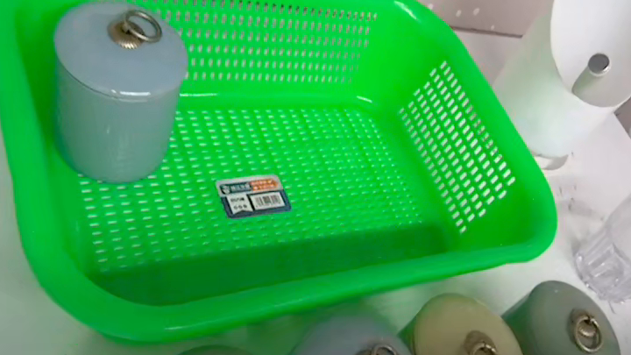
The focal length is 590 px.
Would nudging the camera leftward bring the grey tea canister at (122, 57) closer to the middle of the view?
yes
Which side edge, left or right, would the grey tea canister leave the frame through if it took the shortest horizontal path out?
left
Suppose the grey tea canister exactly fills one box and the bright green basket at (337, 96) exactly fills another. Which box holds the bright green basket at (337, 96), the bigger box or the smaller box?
the bigger box
